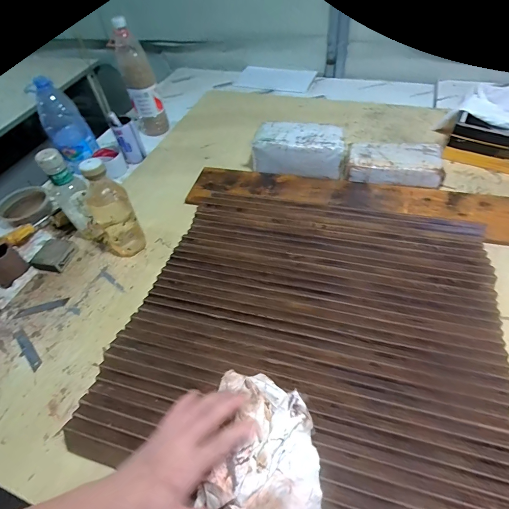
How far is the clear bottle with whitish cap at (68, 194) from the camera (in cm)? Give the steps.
Opposite edges: (41, 150), (100, 235)
Real size ≈ 21.2 cm
Size in the image = √((100 − 41)² + (235 − 150)²) = 103 px
Focal length ≈ 320 px
Depth = focal length × real size / size in the image = 320 × 21.2 / 103 = 65.9 cm
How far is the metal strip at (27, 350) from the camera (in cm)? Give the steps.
Opposite edges: (16, 331), (38, 369)
Real size ≈ 7.5 cm
Size in the image = √((38 − 16)² + (369 − 331)²) = 44 px
Depth = focal length × real size / size in the image = 320 × 7.5 / 44 = 54.5 cm
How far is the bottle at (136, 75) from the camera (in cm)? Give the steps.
Opposite edges: (116, 15), (159, 135)
Real size ≈ 36.6 cm
Size in the image = √((159 − 116)² + (135 − 15)²) = 127 px
Depth = focal length × real size / size in the image = 320 × 36.6 / 127 = 92.2 cm
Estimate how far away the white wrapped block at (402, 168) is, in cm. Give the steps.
Opposite edges: (347, 164), (443, 166)
Real size ≈ 22.4 cm
Size in the image = √((443 − 347)² + (166 − 164)²) = 96 px
Depth = focal length × real size / size in the image = 320 × 22.4 / 96 = 74.7 cm
